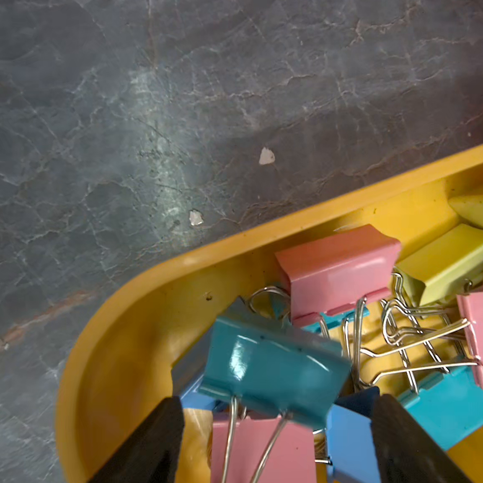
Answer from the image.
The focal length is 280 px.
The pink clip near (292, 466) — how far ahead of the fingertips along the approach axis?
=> Around 1.0 cm forward.
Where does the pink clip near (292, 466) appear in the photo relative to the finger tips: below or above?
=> In the photo, the pink clip near (292, 466) is below the finger tips.
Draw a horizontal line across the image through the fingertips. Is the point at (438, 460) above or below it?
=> In the image, the point at (438, 460) is below the fingertips.
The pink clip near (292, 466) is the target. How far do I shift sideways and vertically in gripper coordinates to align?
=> It's 0.7 cm right and 5.2 cm down.
